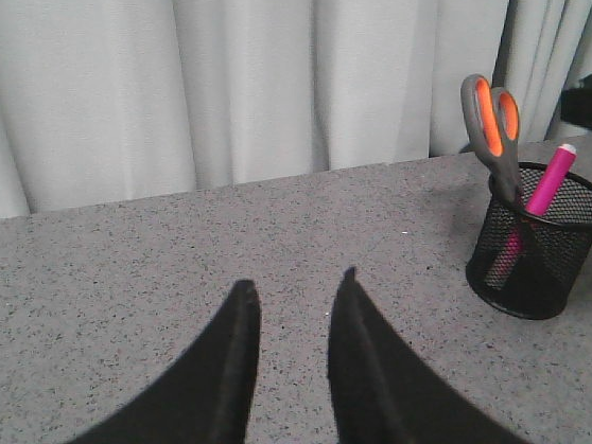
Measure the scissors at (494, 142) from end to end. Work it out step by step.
Physical span ≈ 9.0 cm
Edge pixels: (486, 80), (501, 195)
Span in pixels = √((501 − 486)² + (195 − 80)²) = 116 px
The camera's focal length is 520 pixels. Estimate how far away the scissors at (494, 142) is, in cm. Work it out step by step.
Distance = focal length × physical span / span in pixels = 520 × 9.0 / 116 = 40.3 cm
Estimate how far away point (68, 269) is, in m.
0.442
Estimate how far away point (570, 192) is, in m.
0.419
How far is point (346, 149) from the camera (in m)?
0.598
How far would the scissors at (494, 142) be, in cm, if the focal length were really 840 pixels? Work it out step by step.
Distance = focal length × physical span / span in pixels = 840 × 9.0 / 116 = 65.2 cm
